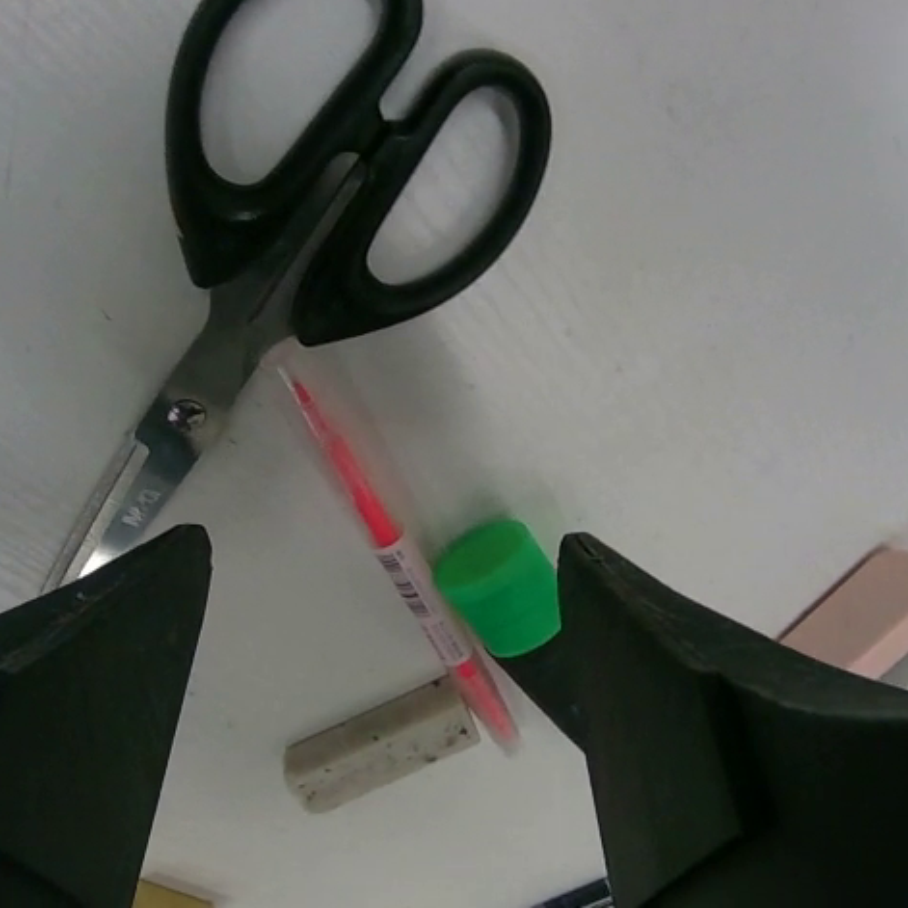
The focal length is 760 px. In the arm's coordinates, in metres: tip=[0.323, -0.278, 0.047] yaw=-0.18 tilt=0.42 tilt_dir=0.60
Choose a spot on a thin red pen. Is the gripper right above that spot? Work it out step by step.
Thin red pen: at (347, 475)
Where the gripper would land: (354, 486)
Gap right in the image ≈ -0.002 m
Gap up in the image ≈ 0.004 m
Image right, in the arm's axes = (cos(yaw), sin(yaw)) = (cos(-0.18), sin(-0.18)) = (0.984, -0.179)
Image up, in the arm's axes = (-sin(yaw), cos(yaw)) = (0.179, 0.984)
Move = gap right × image right + gap up × image up = -0.002 × (0.984, -0.179) + 0.004 × (0.179, 0.984) = (-0.001, 0.004) m
New position = tip + move = (0.323, -0.278) + (-0.001, 0.004) = (0.322, -0.274) m
Distance to move = √((-0.001)² + 0.004²) = 0.004 m
Lined up (within 0.02 m)? 0.004 < 0.02, so yes
